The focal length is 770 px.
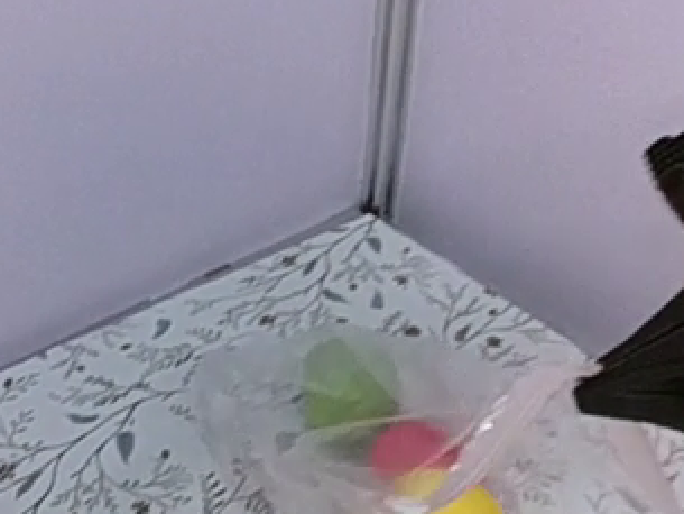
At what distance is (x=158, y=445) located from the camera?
0.534 meters

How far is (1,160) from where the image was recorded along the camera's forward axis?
51.9cm

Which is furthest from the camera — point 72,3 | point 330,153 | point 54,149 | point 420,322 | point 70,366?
point 330,153

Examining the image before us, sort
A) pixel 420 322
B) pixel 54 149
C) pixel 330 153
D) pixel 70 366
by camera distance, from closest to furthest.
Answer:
pixel 54 149 → pixel 70 366 → pixel 420 322 → pixel 330 153

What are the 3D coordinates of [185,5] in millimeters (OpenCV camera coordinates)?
(-120, -200, 576)

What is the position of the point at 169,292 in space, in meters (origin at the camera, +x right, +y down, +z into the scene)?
(-0.160, 0.033, 0.698)

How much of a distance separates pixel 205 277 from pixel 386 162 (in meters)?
0.245

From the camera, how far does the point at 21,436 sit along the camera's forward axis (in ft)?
1.723

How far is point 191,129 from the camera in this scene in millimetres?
639

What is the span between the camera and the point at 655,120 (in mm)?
605

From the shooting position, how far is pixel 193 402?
57.2 cm

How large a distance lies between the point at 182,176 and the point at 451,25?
30.0cm

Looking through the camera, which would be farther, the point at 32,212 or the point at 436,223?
the point at 436,223

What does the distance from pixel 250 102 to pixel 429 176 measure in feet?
0.754

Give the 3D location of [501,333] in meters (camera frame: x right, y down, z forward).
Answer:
(0.143, 0.067, 0.674)

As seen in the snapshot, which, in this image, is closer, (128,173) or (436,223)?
(128,173)

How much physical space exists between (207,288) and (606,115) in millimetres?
390

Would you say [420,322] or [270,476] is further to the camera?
[420,322]

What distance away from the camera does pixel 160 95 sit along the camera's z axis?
60.0cm

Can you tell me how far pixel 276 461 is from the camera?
506mm

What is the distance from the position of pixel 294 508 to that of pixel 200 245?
0.301 meters

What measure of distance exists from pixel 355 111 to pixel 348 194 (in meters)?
0.099

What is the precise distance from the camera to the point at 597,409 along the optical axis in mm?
320
